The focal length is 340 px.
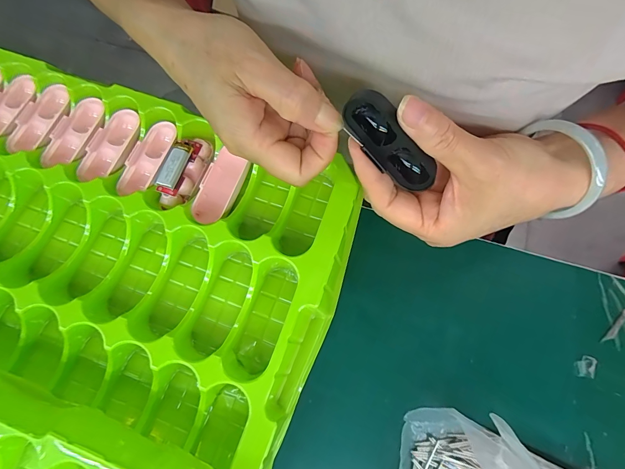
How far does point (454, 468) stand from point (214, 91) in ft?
0.798

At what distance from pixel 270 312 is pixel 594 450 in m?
0.204

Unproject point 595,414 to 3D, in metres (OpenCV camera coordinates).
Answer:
(0.167, 0.106, 0.205)

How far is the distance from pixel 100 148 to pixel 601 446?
1.223ft

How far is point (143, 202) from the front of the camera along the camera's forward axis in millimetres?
226

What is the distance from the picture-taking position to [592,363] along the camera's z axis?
21.3 cm

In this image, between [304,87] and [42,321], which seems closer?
[304,87]

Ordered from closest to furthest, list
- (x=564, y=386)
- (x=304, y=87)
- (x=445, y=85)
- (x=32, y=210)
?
1. (x=304, y=87)
2. (x=445, y=85)
3. (x=564, y=386)
4. (x=32, y=210)

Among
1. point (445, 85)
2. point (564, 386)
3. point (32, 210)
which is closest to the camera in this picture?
point (445, 85)

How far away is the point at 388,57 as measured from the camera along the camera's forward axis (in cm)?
19.1

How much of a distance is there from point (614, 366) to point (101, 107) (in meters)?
0.395

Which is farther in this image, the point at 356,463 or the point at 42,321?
the point at 42,321

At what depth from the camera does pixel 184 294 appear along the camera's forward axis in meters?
0.230

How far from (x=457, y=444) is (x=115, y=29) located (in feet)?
4.896

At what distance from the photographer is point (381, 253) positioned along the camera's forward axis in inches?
9.47

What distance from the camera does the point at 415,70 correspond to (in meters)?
0.186

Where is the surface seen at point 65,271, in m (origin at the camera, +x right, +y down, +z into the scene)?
(-0.163, 0.024, 0.228)

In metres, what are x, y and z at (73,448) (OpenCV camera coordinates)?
(-0.108, 0.097, 0.161)

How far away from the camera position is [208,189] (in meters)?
0.243

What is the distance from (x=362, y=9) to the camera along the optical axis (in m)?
0.181

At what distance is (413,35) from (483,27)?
0.034 metres

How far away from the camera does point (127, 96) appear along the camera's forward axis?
245 mm

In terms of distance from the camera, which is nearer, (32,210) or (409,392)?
(409,392)
